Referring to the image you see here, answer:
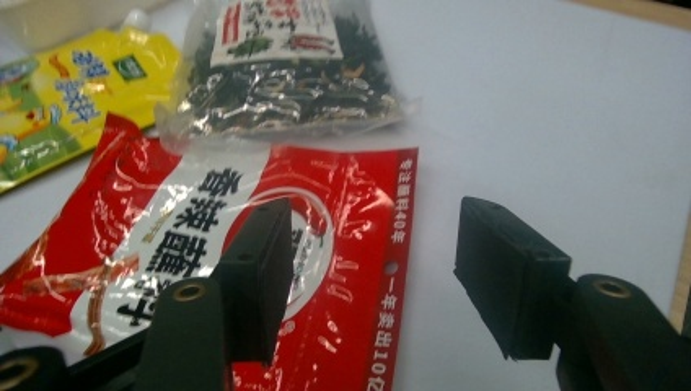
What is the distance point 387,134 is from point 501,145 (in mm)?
82

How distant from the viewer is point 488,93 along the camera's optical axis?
0.287 metres

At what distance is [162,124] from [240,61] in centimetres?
7.4

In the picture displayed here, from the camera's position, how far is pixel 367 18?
0.322 metres

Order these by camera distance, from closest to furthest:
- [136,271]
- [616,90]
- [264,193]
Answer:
[136,271] < [264,193] < [616,90]

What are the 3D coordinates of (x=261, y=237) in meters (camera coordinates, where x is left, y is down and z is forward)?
(0.019, 0.010, 0.082)

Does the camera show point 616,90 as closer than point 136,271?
No

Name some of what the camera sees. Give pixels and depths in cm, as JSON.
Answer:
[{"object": "red packet", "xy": [202, 245], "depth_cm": 20.9}]

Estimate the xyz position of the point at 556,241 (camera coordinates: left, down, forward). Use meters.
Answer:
(-0.126, 0.028, 0.209)

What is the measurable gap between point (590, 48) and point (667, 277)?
22.5cm

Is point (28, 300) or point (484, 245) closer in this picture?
point (484, 245)

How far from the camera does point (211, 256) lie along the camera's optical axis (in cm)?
20.7

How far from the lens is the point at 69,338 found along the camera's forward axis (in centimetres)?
17.7

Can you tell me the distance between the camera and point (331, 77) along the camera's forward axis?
10.26 inches

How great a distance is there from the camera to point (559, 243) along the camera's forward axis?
0.684ft

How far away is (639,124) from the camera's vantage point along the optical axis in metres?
0.263

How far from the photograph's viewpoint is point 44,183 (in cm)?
24.3

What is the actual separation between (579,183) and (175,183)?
26.7 centimetres
